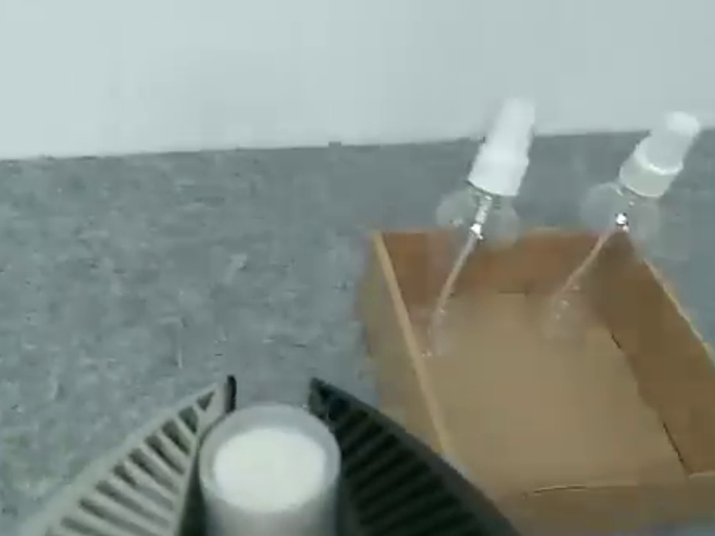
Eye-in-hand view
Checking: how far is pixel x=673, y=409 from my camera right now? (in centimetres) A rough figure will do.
Seen from the camera, pixel x=673, y=409 lies at a depth of 38 centimetres.
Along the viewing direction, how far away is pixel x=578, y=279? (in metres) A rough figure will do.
Pixel x=578, y=279 has a depth from the camera of 0.44 metres.
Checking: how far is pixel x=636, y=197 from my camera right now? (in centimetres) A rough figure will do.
From the lens, pixel x=636, y=197 is about 37 centimetres away.
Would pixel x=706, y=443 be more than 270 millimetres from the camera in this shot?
yes
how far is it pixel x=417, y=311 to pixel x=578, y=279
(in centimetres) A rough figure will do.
The distance separating pixel x=417, y=311 and pixel x=578, y=279 is roughly 10 centimetres.
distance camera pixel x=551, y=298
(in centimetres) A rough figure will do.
Along the camera's viewing axis, pixel x=551, y=298 is 45 centimetres out.
